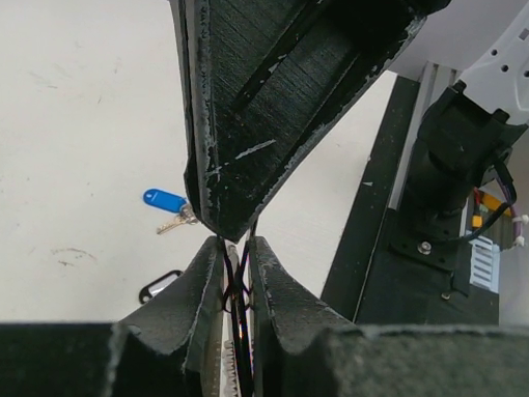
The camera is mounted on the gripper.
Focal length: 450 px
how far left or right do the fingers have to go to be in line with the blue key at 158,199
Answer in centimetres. 9.3 cm to the left
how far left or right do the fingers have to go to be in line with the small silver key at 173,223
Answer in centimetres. 7.3 cm to the left
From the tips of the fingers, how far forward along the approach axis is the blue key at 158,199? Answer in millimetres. 220 mm
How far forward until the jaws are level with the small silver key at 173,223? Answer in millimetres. 190 mm
